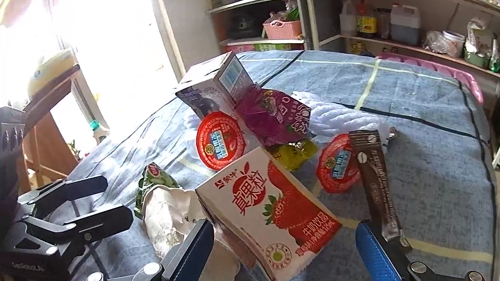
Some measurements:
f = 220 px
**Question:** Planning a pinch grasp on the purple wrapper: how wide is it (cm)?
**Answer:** 6.0 centimeters.

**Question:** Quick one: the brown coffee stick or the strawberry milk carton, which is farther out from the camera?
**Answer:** The brown coffee stick.

